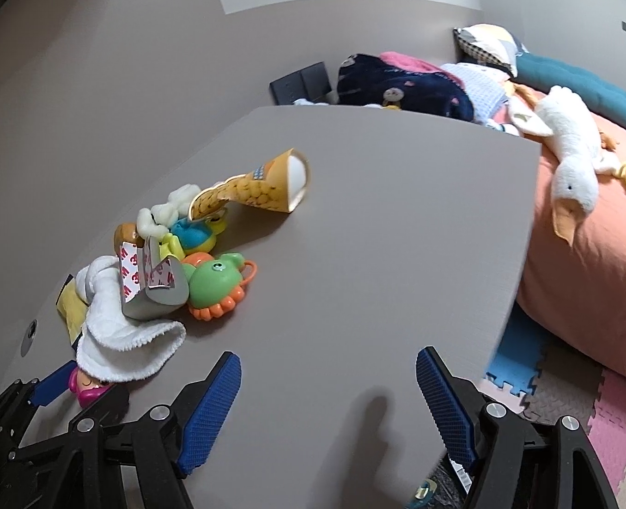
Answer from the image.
Question: what's the real distance the spot at 230,174 to the orange paper tube at 272,187
(in mm) Format: JSON
Answer: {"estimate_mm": 153}

Question: What's the range from the camera to the spot at 109,244 in mm? Format: JSON
Answer: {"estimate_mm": 317}

Question: Between the spot at 230,174 and the orange paper tube at 272,187, which is at greater depth? Format: JSON
Answer: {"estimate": "spot at 230,174"}

Question: What's the depth of the spot at 281,157 in this frame in mm? Format: JSON
Answer: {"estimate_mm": 206}

Question: How far does the spot at 446,200 lie from the point of view of this shot in mm? Format: JSON
Answer: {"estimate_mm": 205}

Question: What depth does the camera see the spot at 306,202 at in mm? Format: JSON
Answer: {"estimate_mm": 245}

Question: What depth does the camera see the spot at 282,177 at in mm? Format: JSON
Answer: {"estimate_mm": 201}

